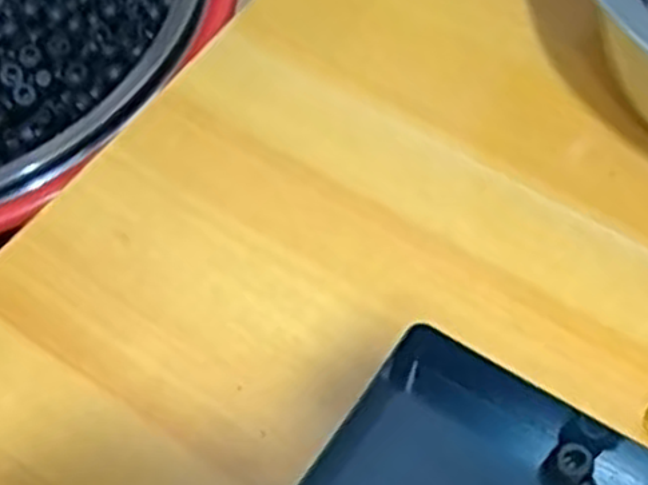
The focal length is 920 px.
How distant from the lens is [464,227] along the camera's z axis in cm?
45.7

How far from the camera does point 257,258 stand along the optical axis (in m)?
0.440

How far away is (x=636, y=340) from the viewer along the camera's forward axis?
0.421 metres

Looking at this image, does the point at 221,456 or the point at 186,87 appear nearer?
the point at 221,456

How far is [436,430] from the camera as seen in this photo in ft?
1.227

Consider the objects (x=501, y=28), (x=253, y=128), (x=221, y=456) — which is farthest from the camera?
(x=501, y=28)

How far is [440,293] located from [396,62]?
14.2 centimetres

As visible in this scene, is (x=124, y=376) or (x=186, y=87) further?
(x=186, y=87)

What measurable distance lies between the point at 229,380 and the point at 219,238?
0.075 m

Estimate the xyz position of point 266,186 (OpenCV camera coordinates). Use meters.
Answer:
(-0.029, -0.026, 0.462)

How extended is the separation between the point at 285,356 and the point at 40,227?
13.5 centimetres

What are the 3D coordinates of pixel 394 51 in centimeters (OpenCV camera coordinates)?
(3.6, -9.9, 51.3)

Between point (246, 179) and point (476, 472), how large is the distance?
18.3 centimetres

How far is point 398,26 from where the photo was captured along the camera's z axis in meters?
0.518

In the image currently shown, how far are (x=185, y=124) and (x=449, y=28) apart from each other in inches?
6.15

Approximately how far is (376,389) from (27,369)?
0.154 metres

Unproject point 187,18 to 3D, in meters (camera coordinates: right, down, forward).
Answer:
(-0.082, -0.131, 0.569)

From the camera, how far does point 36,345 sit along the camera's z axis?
404 mm

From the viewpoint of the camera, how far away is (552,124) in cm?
51.1

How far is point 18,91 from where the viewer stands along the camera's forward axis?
584mm

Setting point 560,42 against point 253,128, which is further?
point 560,42

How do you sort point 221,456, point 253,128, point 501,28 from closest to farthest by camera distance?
point 221,456
point 253,128
point 501,28

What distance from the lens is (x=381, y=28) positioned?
0.516 meters
